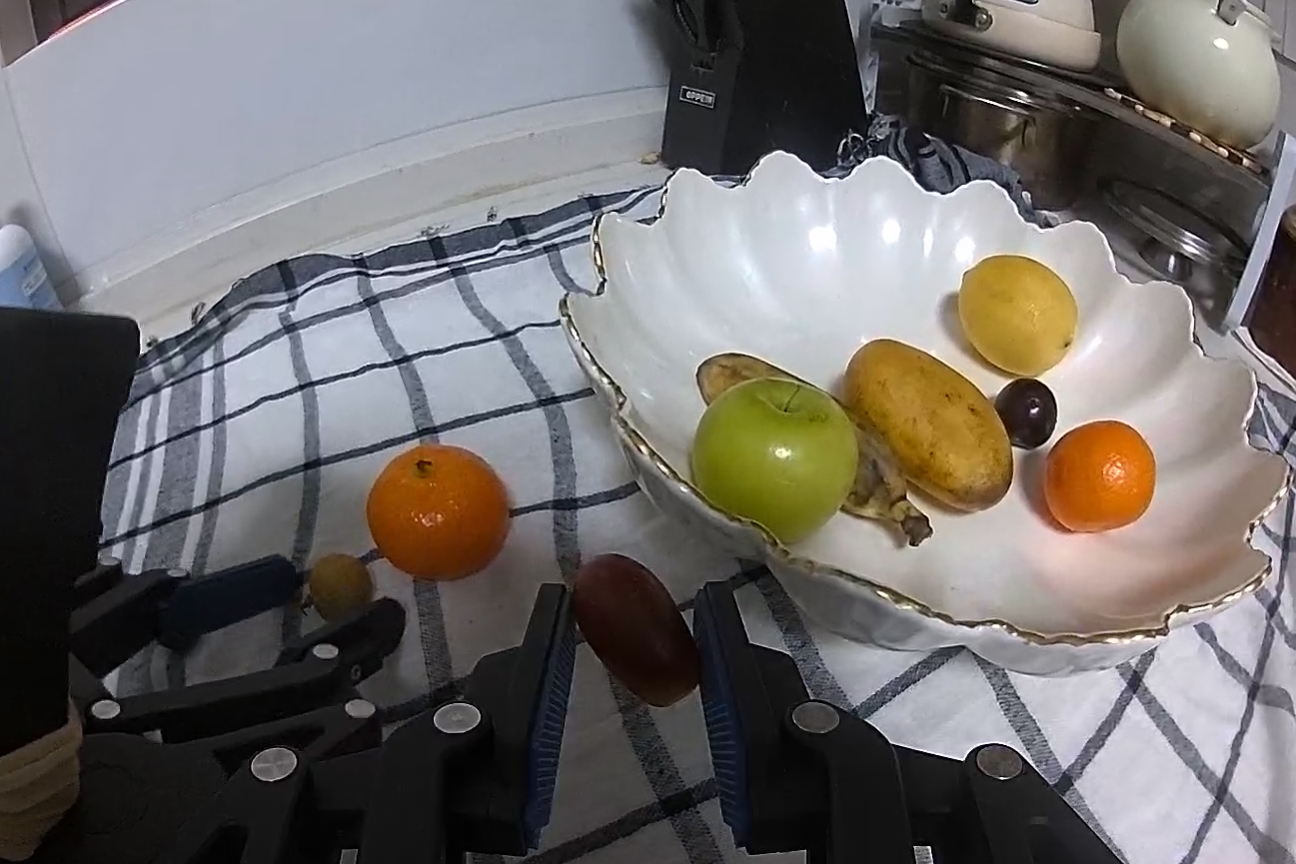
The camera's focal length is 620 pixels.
In this photo, the way the checked cloth at <303, 392> must go, left or right, to reach the scalloped white bowl at <781, 223> is right.
For the checked cloth at <303, 392> to get to the dark red oblong fruit at <634, 629>, it must be dragged across the image to the right.
The way the checked cloth at <303, 392> must go, vertically in the frame, to land at the scalloped white bowl at <781, 223> is up.
In terms of distance from the viewer, the dark red oblong fruit at <634, 629> is, compared with the scalloped white bowl at <781, 223>, closer.
